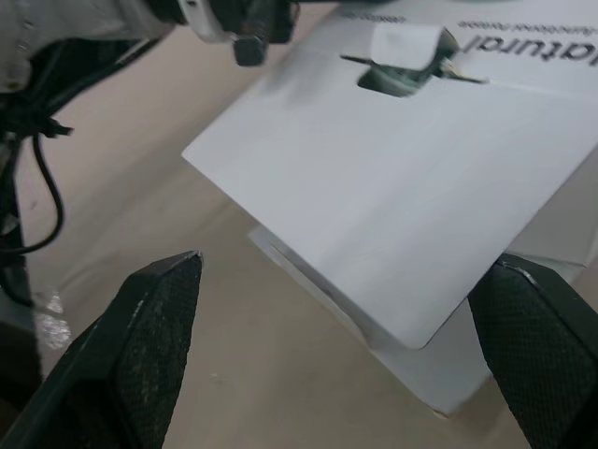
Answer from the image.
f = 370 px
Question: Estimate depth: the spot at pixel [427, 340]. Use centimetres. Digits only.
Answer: 8.1

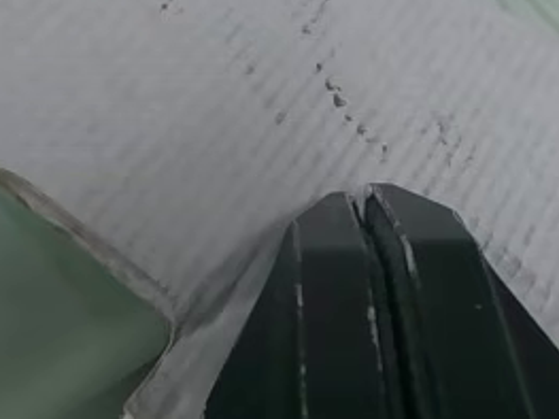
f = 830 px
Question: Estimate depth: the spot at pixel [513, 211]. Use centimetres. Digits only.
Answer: 10.5

